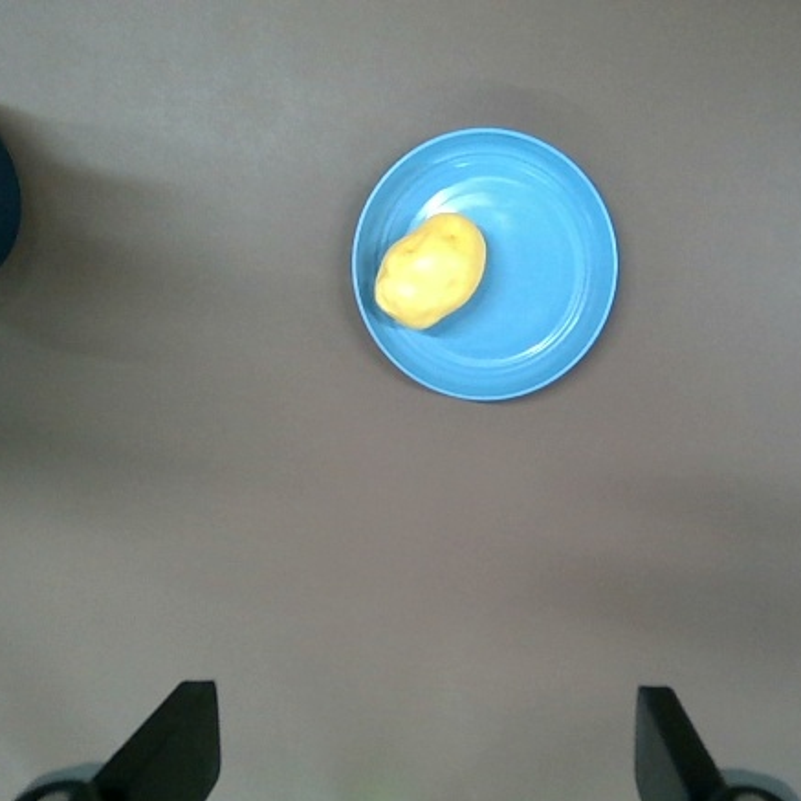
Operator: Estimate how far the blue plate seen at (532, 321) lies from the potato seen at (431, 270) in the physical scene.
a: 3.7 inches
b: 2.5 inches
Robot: a
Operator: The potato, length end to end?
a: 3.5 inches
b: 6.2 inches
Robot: a
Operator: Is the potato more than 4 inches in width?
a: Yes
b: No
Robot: b
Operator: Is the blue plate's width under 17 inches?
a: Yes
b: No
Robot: a
